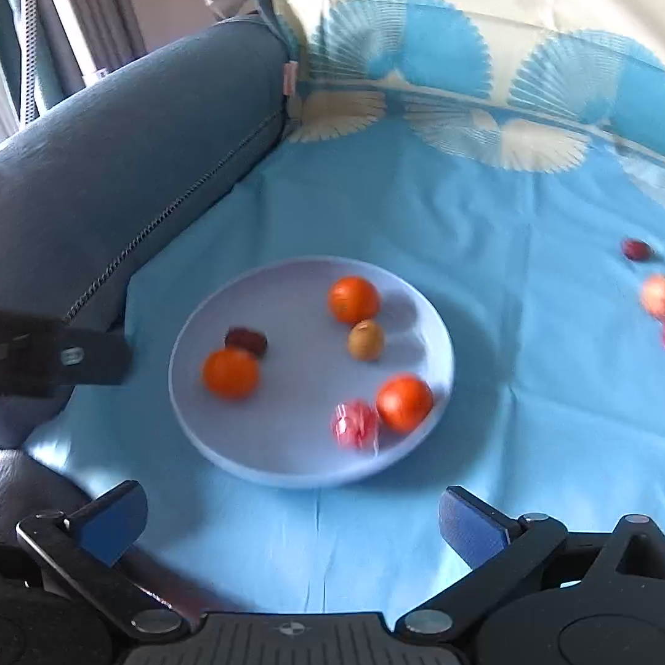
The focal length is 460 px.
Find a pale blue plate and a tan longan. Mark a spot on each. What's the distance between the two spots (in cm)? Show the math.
Pale blue plate: at (298, 460), depth ≈ 28.5 cm
Tan longan: at (364, 340), depth ≈ 31.3 cm
Offset in the image plane ≈ 9.0 cm
Depth offset = 31.3 - 28.5 = 2.8 cm
Distance = sqrt(offset in the image plane^2 + depth offset^2) = sqrt(9.0^2 + 2.8^2) = 9.4 cm
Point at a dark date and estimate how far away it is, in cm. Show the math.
Pixel: (246, 340)
Opposite edges: (227, 333), (267, 348)
Apparent size = sqrt((267 - 227)^2 + (348 - 333)^2) = 43 px
Actual size ≈ 3.1 cm
Distance from the camera = focal length * actual size / apparent size = 460 * 3.1 / 43 = 33.2 cm
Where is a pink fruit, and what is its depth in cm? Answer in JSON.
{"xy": [659, 295], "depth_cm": 29.6}
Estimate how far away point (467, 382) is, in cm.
30.9
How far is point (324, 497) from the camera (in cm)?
27.4
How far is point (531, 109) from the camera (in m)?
0.483
